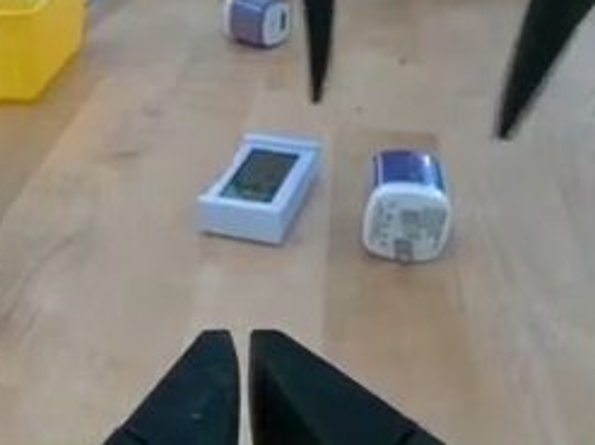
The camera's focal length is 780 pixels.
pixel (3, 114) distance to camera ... 16.3 in
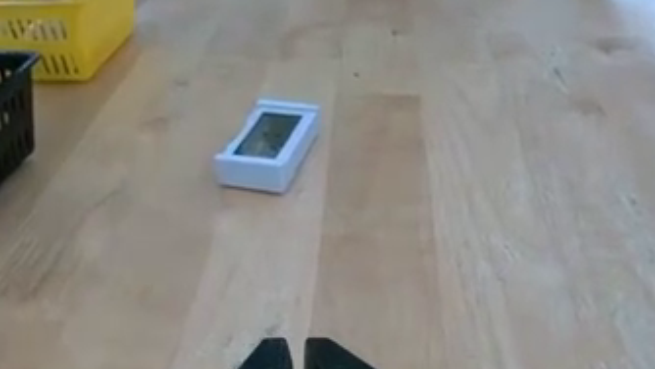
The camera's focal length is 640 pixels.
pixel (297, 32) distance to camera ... 18.6 in
